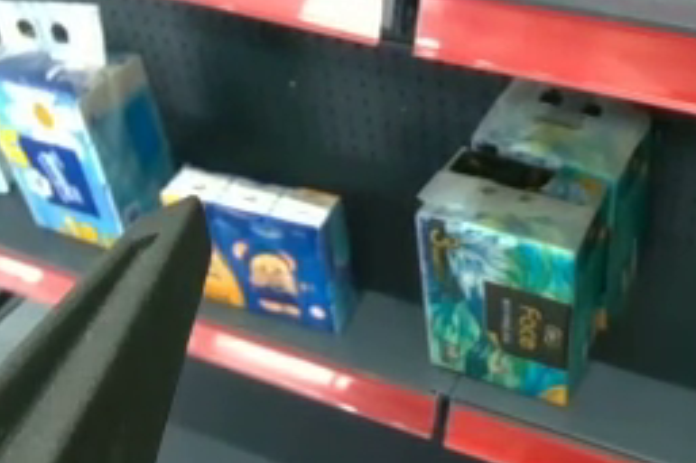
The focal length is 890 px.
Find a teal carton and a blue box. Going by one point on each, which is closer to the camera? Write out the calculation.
Teal carton: at (507, 217), depth ≈ 66.1 cm
Blue box: at (74, 123), depth ≈ 77.5 cm
Depths: 66.1 < 77.5
Closer to the camera: teal carton
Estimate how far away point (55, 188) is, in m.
0.842
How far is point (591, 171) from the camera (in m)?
0.701
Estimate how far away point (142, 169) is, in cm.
85.1
